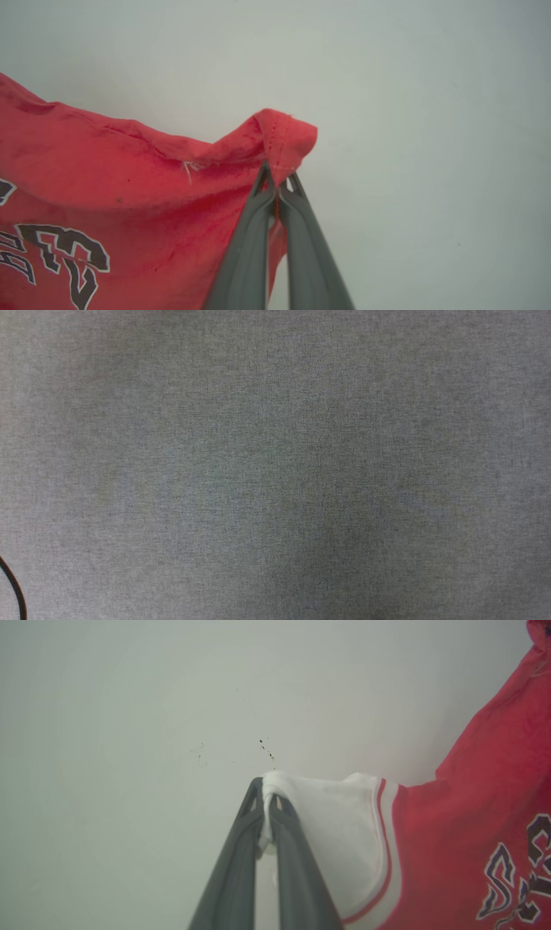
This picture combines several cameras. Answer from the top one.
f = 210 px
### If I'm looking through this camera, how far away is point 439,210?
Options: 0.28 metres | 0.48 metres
0.28 metres

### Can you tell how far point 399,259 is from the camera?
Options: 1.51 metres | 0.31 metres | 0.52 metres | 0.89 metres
0.31 metres

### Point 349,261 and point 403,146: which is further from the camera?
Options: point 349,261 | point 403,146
point 349,261

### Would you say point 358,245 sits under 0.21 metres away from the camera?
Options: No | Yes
No

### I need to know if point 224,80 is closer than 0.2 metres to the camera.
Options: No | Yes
No

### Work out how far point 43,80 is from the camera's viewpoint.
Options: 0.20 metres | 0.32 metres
0.32 metres

